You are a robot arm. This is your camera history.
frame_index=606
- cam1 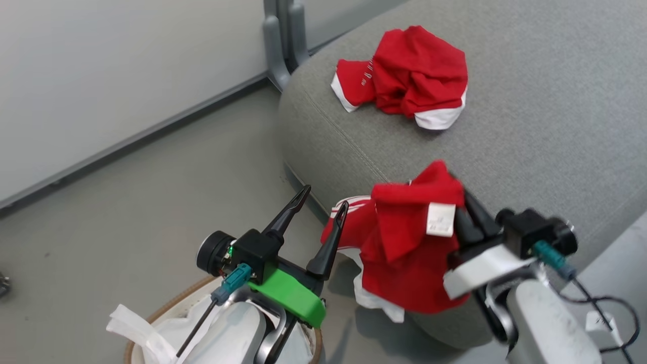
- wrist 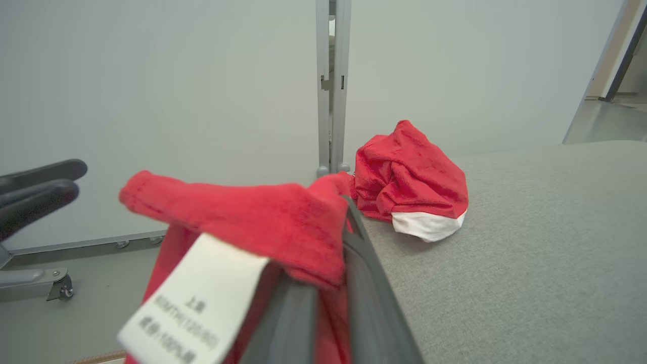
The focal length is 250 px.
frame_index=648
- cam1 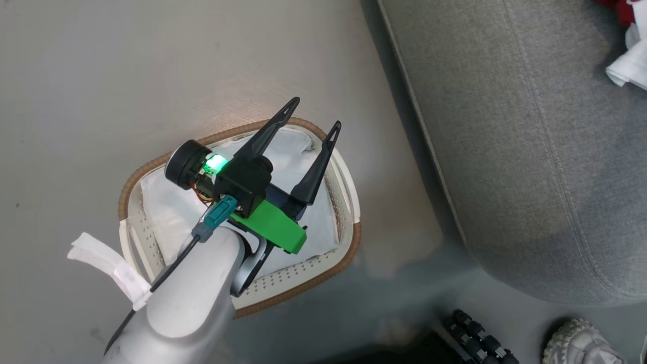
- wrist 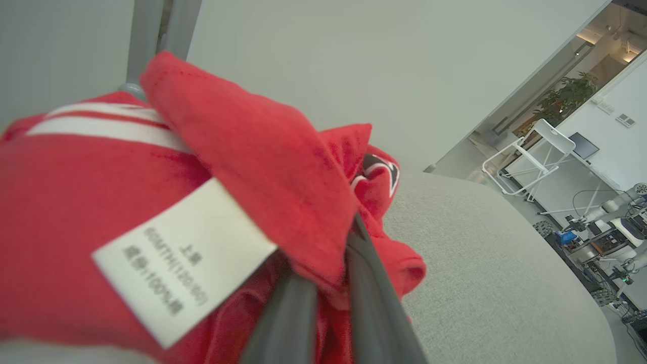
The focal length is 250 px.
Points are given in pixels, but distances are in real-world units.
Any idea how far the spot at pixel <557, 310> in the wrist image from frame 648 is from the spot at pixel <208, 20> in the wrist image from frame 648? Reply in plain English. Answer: Going straight from the spot at pixel <557, 310> in the wrist image from frame 648 to the spot at pixel <208, 20> in the wrist image from frame 648 covers 27.8 inches.
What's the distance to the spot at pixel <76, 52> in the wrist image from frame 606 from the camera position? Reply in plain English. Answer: The scene depth at the spot at pixel <76, 52> in the wrist image from frame 606 is 19.6 inches.
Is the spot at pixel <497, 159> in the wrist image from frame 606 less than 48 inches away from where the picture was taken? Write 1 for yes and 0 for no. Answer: 1
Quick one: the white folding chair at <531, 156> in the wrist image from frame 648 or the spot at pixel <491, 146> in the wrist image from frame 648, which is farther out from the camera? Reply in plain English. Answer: As for the spot at pixel <491, 146> in the wrist image from frame 648 and the white folding chair at <531, 156> in the wrist image from frame 648, the farther away is the spot at pixel <491, 146> in the wrist image from frame 648.
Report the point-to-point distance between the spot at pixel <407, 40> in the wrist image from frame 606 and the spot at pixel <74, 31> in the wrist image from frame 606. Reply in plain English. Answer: Straight-line distance, the spot at pixel <407, 40> in the wrist image from frame 606 to the spot at pixel <74, 31> in the wrist image from frame 606: 29.9 inches.
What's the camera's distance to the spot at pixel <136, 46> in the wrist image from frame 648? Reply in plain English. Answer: The estimated depth of the spot at pixel <136, 46> in the wrist image from frame 648 from the camera is 14.8 inches.
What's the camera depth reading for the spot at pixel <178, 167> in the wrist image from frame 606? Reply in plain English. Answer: The spot at pixel <178, 167> in the wrist image from frame 606 appears at a camera distance of 26.5 inches.
